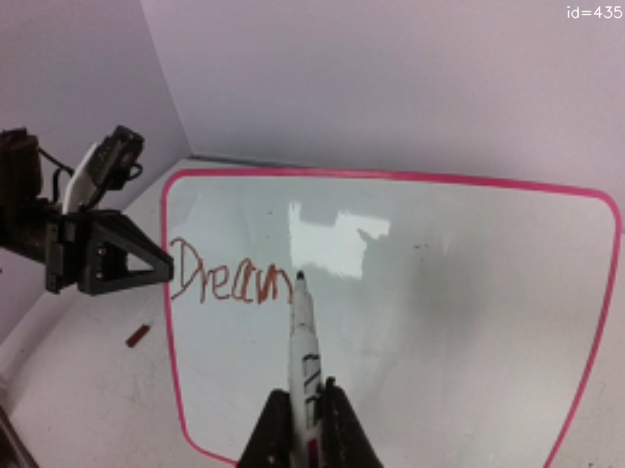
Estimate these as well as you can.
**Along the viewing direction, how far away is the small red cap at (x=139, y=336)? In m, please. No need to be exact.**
The camera's distance to the small red cap at (x=139, y=336) comes out to 0.45m.

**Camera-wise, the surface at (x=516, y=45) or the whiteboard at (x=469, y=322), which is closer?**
The nearer to the camera, of the surface at (x=516, y=45) and the whiteboard at (x=469, y=322), is the whiteboard at (x=469, y=322).

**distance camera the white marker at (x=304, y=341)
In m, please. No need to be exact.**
Looking through the camera, the white marker at (x=304, y=341) is about 0.10m away.

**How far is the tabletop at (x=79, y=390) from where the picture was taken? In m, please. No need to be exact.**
From the viewpoint of this photo, the tabletop at (x=79, y=390) is 0.39m away.

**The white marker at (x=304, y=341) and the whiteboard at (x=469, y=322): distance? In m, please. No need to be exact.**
The white marker at (x=304, y=341) and the whiteboard at (x=469, y=322) are 0.16m apart.

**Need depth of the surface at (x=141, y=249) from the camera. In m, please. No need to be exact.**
Measured from the camera, the surface at (x=141, y=249) is 0.25m away.

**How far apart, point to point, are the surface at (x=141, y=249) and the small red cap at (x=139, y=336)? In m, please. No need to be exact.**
A straight line from the surface at (x=141, y=249) to the small red cap at (x=139, y=336) would be 0.27m long.

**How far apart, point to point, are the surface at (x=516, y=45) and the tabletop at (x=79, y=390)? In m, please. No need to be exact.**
The distance of the surface at (x=516, y=45) from the tabletop at (x=79, y=390) is about 0.83m.

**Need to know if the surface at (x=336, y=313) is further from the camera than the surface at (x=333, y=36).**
no

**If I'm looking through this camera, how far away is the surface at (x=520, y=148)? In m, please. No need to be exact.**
Seen from the camera, the surface at (x=520, y=148) lies at a depth of 0.49m.

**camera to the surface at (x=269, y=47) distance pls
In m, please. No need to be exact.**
As far as I can tell, the surface at (x=269, y=47) is 0.59m from the camera.

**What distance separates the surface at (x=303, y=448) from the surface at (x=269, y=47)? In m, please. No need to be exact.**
Going straight from the surface at (x=303, y=448) to the surface at (x=269, y=47) covers 0.68m.

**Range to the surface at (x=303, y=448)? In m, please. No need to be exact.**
The picture puts the surface at (x=303, y=448) at a depth of 0.07m.

